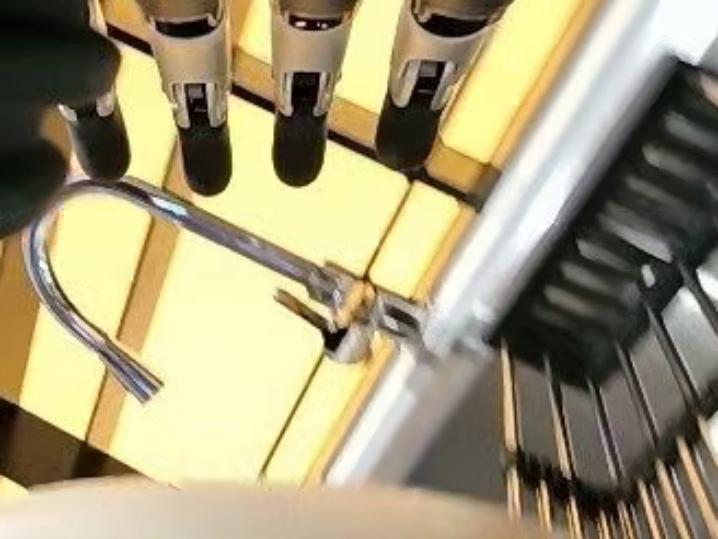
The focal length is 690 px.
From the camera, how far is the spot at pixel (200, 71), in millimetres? ~166 mm
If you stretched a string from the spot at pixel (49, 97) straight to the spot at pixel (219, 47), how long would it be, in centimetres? ~10.8 cm
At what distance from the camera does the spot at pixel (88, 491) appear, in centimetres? ~18.0 cm
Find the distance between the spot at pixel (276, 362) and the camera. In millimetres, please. ~750 mm
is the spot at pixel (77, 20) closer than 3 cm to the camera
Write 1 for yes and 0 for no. 0
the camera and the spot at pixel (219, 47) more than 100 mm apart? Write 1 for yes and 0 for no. 1
